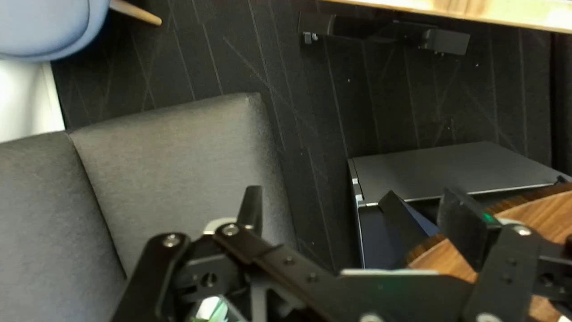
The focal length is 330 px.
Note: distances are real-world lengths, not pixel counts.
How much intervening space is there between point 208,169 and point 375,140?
757 millimetres

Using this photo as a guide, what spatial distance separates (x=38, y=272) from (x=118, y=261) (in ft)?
0.89

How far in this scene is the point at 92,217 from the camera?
1.21 metres

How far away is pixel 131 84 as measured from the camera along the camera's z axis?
1557 millimetres

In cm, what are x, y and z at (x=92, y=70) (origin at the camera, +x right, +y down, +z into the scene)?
(-91.3, -42.8, 156.6)

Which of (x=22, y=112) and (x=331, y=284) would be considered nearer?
(x=331, y=284)

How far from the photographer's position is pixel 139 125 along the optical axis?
116.7 cm

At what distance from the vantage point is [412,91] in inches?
54.99

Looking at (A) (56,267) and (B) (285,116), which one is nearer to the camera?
(A) (56,267)

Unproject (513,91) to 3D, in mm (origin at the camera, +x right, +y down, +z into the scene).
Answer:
(929, -286, 1344)

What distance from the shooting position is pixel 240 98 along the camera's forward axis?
114.7 cm

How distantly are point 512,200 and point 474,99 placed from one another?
3.716 feet

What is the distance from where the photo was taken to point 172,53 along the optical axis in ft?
4.90

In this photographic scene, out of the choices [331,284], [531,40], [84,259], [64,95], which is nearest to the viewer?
[331,284]

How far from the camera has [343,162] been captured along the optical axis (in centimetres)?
151.8

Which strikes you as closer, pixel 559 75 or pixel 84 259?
pixel 84 259

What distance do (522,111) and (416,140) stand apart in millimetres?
430

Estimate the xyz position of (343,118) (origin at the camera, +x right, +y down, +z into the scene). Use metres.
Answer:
(0.256, -0.191, 1.464)

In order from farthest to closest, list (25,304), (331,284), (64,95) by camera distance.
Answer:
(64,95) > (25,304) > (331,284)

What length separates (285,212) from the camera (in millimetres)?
1295

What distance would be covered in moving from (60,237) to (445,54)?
157.4cm

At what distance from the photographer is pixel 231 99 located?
115.2 centimetres

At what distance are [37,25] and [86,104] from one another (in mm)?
607
